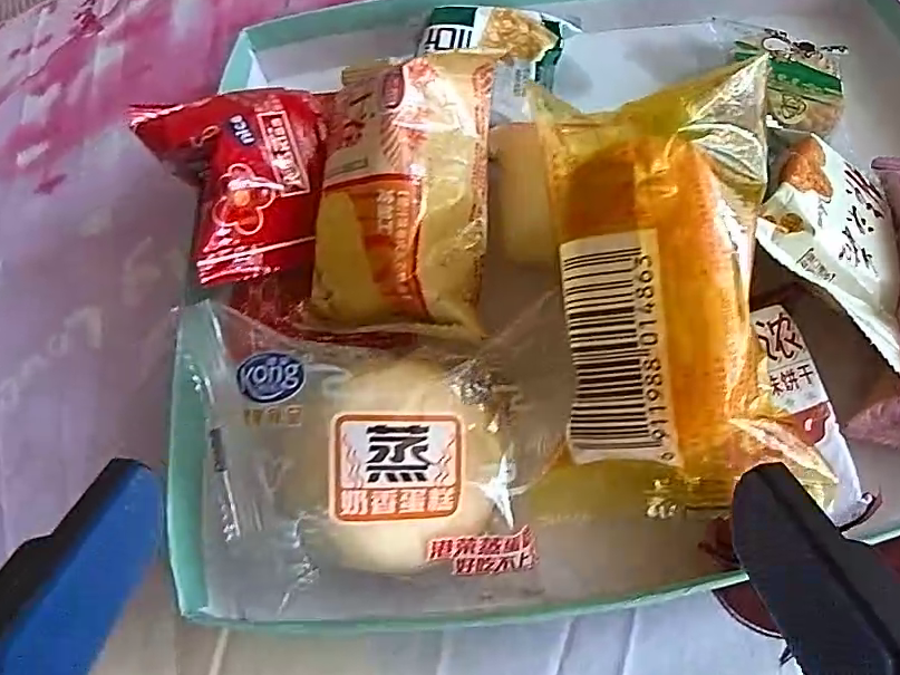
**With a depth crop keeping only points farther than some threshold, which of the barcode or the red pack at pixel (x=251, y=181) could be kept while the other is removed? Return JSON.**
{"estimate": "the red pack"}

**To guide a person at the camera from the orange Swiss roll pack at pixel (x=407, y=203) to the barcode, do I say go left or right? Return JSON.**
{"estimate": "right"}

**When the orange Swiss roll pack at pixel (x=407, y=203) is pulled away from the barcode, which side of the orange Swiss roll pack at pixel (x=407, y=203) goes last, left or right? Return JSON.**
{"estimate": "right"}

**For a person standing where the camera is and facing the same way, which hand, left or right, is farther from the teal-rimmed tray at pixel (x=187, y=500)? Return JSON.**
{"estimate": "right"}

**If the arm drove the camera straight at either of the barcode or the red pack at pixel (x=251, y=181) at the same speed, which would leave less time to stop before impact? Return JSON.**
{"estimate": "the barcode"}

